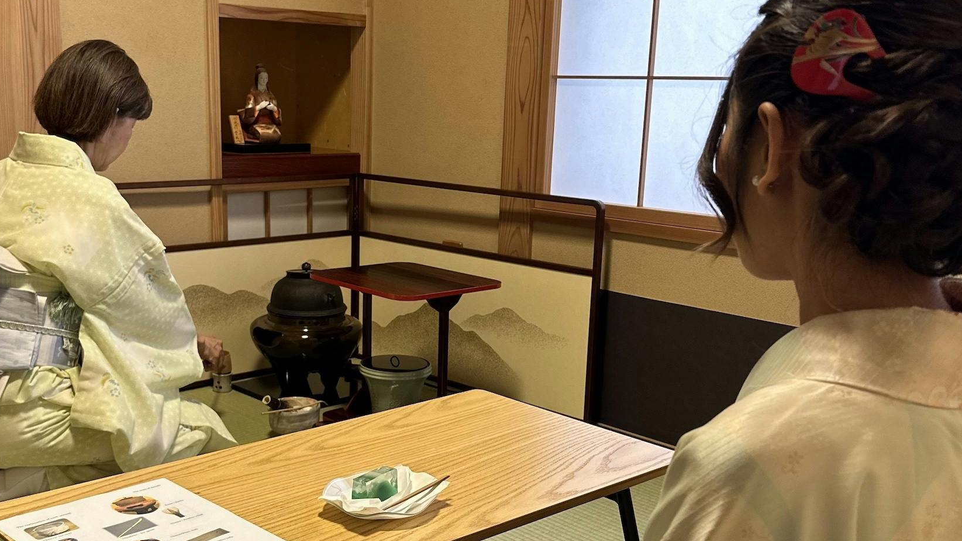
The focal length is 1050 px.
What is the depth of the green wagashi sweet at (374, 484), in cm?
166.4
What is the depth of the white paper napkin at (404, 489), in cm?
165.0
